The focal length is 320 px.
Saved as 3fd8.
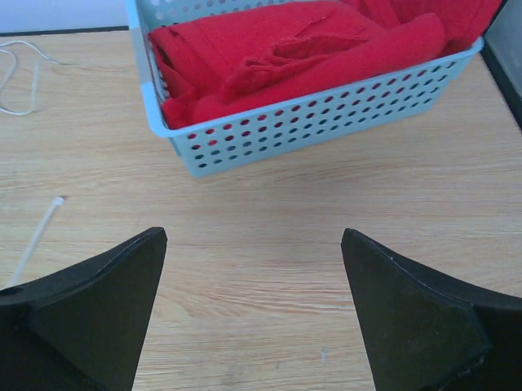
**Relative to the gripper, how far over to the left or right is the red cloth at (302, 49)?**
3.7 cm right

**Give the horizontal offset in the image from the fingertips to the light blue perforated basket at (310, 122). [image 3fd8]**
4.8 cm right

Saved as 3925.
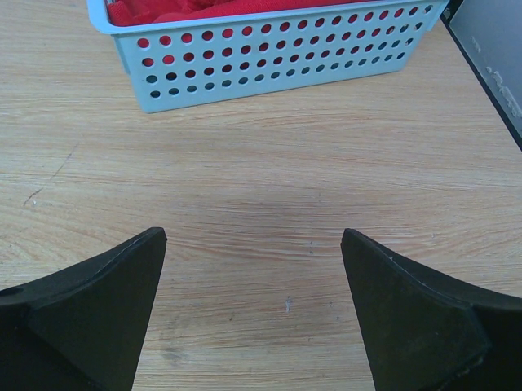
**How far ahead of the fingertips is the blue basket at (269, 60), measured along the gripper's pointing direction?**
17.4 cm

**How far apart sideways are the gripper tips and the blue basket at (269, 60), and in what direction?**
1.1 cm right

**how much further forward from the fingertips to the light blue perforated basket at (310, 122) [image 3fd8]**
15.7 cm

